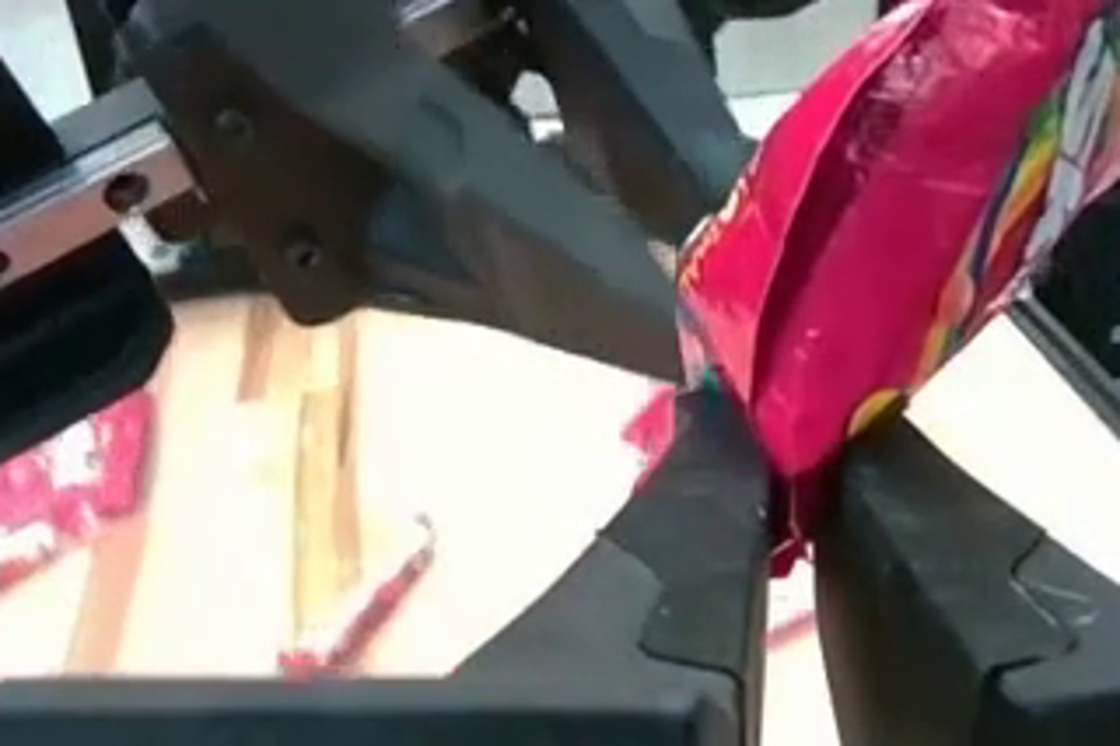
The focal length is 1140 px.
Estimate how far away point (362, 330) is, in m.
0.555
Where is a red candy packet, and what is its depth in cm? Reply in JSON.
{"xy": [981, 113], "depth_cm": 8.9}
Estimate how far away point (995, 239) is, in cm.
9.2
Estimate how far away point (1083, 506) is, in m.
0.437
